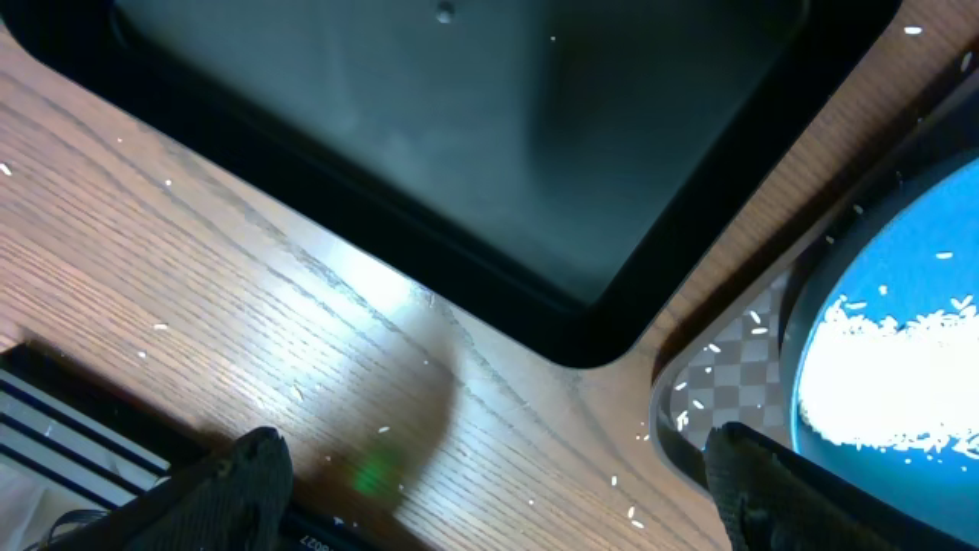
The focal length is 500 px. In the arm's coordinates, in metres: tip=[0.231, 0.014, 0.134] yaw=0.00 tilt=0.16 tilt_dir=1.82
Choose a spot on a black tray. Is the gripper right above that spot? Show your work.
Black tray: at (531, 144)
Spot straight below the gripper: (504, 257)
Offset right in the image: about 0.012 m
Offset up in the image: about 0.051 m
Image right, in the arm's axes = (cos(yaw), sin(yaw)) = (cos(0.00), sin(0.00)) = (1.000, 0.000)
Image up, in the arm's axes = (-sin(yaw), cos(yaw)) = (0.000, 1.000)
Move = offset right * image right + offset up * image up = 0.012 * (1.000, 0.000) + 0.051 * (0.000, 1.000) = (0.012, 0.051) m
New position = tip + move = (0.231, 0.014) + (0.012, 0.051) = (0.243, 0.065) m
Distance to move = sqrt(0.012^2 + 0.051^2) = 0.052 m
Lined up (within 0.02 m)? 0.052 >= 0.02, so no
